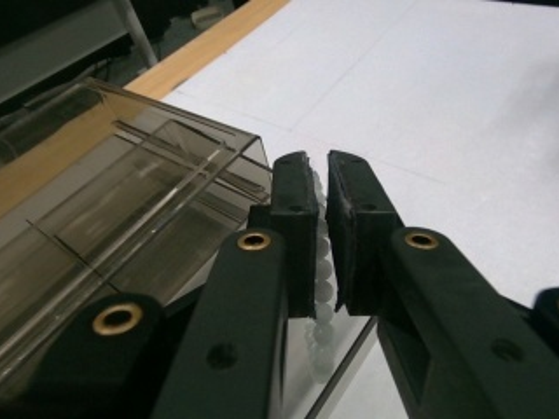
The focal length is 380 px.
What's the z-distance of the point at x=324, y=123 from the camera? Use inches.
Approx. 12.8 in

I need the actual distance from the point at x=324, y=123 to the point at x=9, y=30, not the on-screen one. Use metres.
Approx. 1.490 m

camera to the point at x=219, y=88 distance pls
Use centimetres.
Approx. 38.7 cm

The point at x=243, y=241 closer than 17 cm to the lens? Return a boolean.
True

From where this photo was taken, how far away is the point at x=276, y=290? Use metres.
Approx. 0.065 m

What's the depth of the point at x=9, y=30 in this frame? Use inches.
Approx. 52.4 in

